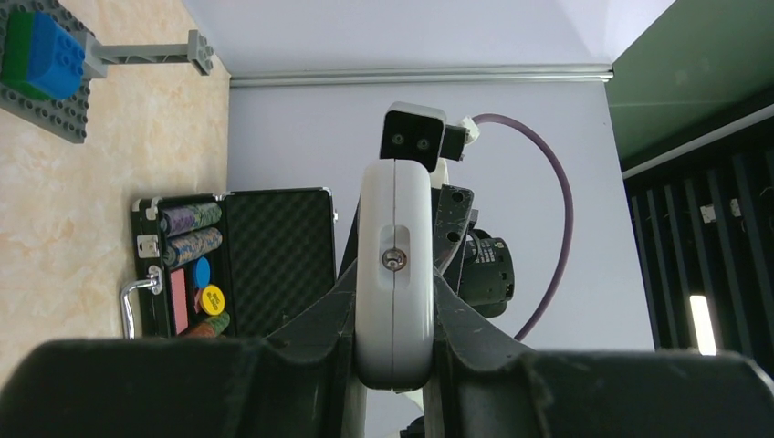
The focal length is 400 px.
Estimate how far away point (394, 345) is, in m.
0.092
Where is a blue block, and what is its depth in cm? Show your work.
Position in the image: (55, 67)
Opposite edges: (52, 97), (61, 27)
Apparent span = sqrt((61 - 52)^2 + (97 - 27)^2) = 71 px
Actual span ≈ 6.0 cm
Distance = focal length * actual span / apparent span = 400 * 6.0 / 71 = 33.8 cm
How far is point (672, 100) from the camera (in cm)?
163.7
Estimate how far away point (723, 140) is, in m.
1.762
